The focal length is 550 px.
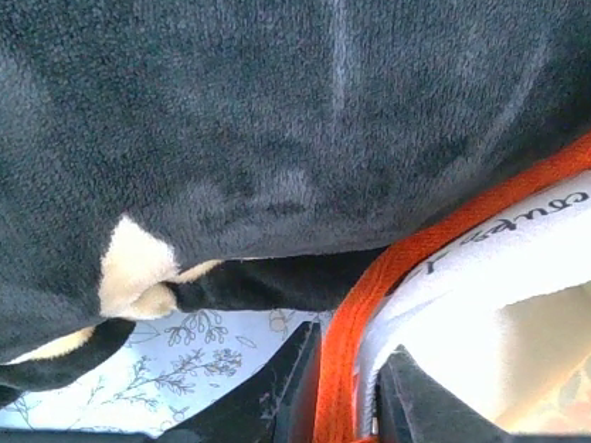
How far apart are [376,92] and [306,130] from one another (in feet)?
0.070

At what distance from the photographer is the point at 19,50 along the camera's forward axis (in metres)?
0.122

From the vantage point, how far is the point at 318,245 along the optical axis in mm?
217

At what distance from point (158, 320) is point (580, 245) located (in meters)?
0.243

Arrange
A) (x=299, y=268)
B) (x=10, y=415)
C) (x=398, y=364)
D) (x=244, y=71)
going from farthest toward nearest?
1. (x=10, y=415)
2. (x=299, y=268)
3. (x=244, y=71)
4. (x=398, y=364)

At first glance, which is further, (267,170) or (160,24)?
(267,170)

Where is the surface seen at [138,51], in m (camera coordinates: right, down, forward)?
(-0.034, -0.037, 0.128)

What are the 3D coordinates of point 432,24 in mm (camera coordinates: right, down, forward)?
(35, -50, 141)

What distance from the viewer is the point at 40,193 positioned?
142 millimetres

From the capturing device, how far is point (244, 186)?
16.3 centimetres

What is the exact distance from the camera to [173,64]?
5.17 inches

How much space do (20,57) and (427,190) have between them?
0.409 ft

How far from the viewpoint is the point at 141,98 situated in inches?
5.29

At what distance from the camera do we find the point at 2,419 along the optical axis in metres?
0.312

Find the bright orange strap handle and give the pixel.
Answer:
(491,210)

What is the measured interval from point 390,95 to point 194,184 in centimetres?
5.9

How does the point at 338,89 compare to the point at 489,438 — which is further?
the point at 338,89

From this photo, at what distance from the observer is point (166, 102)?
13.7cm
